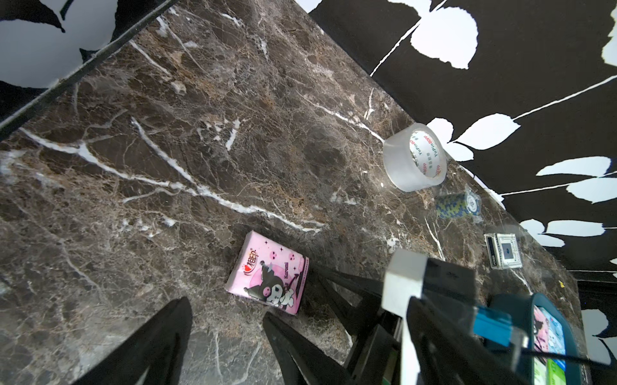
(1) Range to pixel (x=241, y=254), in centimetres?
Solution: 20.2 centimetres.
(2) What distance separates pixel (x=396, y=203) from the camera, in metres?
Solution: Around 0.348 metres.
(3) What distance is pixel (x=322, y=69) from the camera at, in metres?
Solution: Roughly 0.342 metres.
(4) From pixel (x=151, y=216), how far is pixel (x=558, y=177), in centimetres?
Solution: I'd say 70.9 centimetres.
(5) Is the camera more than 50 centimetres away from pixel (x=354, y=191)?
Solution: no
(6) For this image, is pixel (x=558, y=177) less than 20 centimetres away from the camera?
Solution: no
